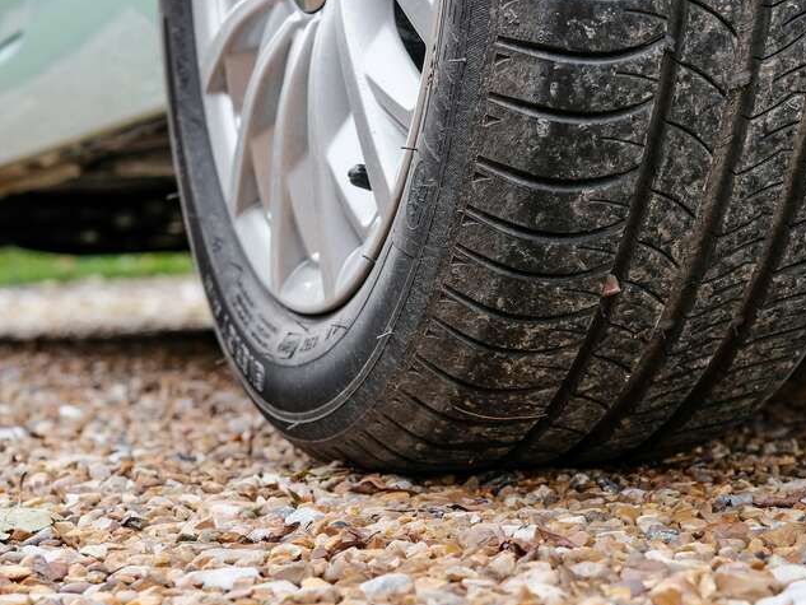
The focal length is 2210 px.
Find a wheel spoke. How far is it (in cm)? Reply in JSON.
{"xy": [334, 159], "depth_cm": 95.6}
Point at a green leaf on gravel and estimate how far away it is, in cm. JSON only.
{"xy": [8, 521], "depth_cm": 91.4}
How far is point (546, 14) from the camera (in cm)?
81.1
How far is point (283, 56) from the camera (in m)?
0.995
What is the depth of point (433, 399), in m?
0.884
